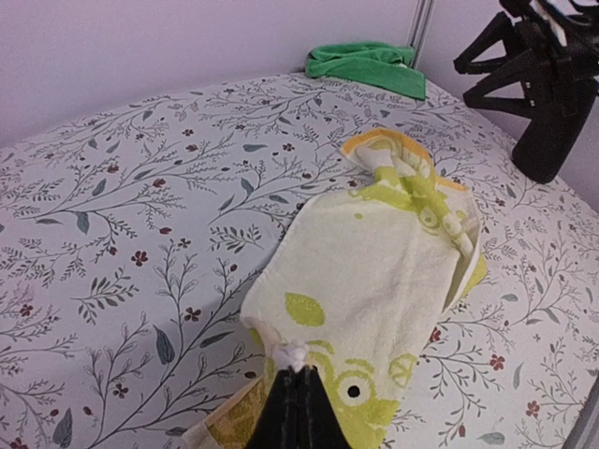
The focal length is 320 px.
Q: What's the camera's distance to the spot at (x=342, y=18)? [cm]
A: 59.2 centimeters.
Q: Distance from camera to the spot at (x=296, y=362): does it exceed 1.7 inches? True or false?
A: True.
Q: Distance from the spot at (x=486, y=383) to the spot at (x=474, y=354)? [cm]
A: 2.9 centimeters.
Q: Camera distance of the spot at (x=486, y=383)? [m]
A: 0.224 meters.
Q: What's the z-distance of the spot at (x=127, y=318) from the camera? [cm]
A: 23.2 centimeters.
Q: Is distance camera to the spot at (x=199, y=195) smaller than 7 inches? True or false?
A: False.
